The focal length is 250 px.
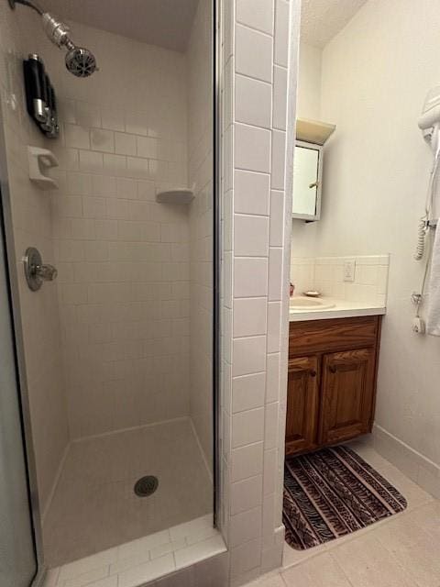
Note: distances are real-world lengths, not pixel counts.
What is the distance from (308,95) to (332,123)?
10.3 inches

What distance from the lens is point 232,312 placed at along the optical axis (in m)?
0.69

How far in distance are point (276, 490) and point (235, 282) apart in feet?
2.35

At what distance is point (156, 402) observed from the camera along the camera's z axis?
63.7 inches

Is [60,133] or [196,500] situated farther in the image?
[60,133]

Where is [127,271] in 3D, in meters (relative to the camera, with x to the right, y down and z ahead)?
(-0.55, -0.14, 1.49)

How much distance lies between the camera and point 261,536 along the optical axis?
824mm

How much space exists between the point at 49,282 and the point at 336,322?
1.47 m

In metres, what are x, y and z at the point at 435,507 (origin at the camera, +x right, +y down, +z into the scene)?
(0.95, 0.94, 1.08)

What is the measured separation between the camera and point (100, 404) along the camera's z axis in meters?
1.50

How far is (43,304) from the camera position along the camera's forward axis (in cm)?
116

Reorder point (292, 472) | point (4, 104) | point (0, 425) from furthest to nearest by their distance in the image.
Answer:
point (292, 472) > point (4, 104) > point (0, 425)

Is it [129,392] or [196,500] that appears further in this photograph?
[129,392]

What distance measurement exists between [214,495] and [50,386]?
35.7 inches

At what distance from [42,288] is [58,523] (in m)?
0.97

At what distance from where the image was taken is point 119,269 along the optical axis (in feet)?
4.82

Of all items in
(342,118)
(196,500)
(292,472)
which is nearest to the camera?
(196,500)

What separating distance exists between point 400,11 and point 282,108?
125cm

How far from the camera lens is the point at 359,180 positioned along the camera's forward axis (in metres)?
1.48

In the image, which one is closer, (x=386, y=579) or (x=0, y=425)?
(x=0, y=425)

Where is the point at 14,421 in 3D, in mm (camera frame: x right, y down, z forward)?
(-575, 358, 691)

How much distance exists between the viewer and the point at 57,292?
4.44 feet

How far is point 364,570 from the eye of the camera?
859mm
